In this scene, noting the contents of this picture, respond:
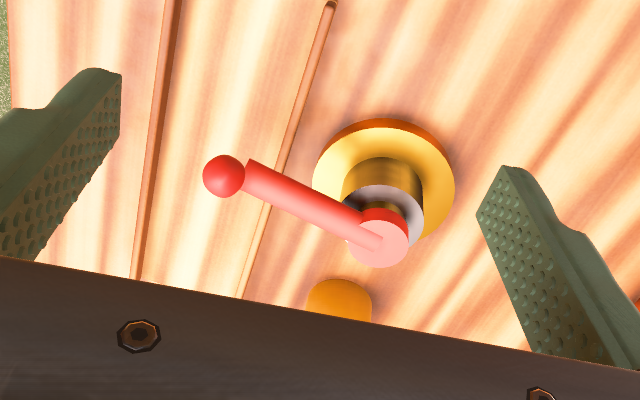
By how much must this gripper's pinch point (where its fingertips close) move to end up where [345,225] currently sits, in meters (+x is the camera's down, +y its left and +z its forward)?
(0.029, -0.016, 0.130)

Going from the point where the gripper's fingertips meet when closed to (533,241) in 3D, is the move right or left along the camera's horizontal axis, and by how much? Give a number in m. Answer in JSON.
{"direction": "right", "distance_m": 0.055}

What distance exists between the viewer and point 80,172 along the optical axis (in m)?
0.121

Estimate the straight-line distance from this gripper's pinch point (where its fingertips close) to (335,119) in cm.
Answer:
18.1

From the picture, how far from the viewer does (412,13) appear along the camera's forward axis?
0.940 ft

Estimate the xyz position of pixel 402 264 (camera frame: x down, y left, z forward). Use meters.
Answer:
(0.049, -0.062, 0.386)

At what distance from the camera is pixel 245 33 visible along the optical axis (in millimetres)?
298

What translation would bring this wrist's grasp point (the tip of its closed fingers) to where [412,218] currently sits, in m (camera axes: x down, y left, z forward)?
(0.026, -0.056, 0.150)

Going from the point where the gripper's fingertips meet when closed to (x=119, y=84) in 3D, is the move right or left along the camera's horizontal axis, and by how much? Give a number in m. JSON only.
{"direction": "left", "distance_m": 0.052}

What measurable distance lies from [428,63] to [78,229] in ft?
0.984

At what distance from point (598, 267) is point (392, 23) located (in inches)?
8.20

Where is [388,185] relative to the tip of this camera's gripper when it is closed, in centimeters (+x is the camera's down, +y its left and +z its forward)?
(0.6, -4.1, 14.0)

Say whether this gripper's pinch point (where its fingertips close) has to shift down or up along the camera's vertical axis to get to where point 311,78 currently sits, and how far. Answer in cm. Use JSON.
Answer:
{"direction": "up", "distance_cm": 5.5}

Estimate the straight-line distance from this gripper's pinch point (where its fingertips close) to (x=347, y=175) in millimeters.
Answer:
175

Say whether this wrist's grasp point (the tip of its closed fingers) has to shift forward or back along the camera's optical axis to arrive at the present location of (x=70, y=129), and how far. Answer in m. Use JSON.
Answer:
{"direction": "back", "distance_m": 0.041}

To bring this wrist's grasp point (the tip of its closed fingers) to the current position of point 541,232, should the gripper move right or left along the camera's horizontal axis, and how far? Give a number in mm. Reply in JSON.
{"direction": "right", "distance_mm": 57}

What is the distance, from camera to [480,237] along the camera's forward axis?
36.3cm

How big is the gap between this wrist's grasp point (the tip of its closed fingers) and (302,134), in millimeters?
188

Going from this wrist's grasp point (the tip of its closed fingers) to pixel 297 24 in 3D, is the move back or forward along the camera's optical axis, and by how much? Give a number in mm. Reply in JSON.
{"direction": "forward", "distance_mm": 139}

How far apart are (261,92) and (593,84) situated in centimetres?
19.4
